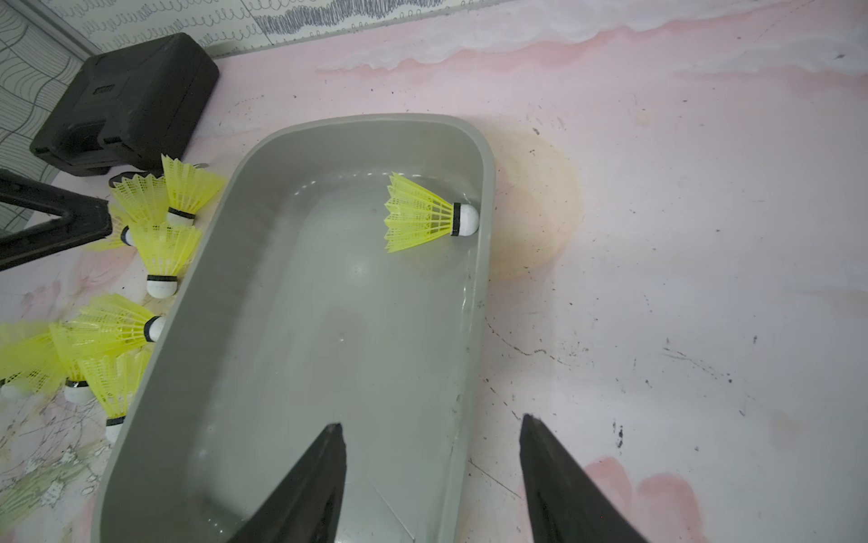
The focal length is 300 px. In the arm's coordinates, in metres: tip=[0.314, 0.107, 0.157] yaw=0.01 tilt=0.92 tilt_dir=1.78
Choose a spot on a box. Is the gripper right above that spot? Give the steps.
Box: at (304, 329)
Going straight down, the gripper lands at: (467, 430)
Gap right in the picture ~ -0.157 m
Gap up in the picture ~ 0.074 m
Picture right, in the arm's axes = (cos(yaw), sin(yaw)) = (cos(0.01), sin(0.01)) = (1.000, 0.010)
Picture up, in the arm's axes = (-sin(yaw), cos(yaw)) = (-0.010, 1.000)
Move = gap right * picture right + gap up * picture up = -0.157 * (1.000, 0.010) + 0.074 * (-0.010, 1.000) = (-0.158, 0.072) m
Goal = tip + move = (0.314, 0.107) + (-0.158, 0.072) = (0.156, 0.179) m
Length of the move = sqrt((-0.158)**2 + 0.072**2) = 0.174 m
Lined up (within 0.02 m)? 0.174 >= 0.02, so no
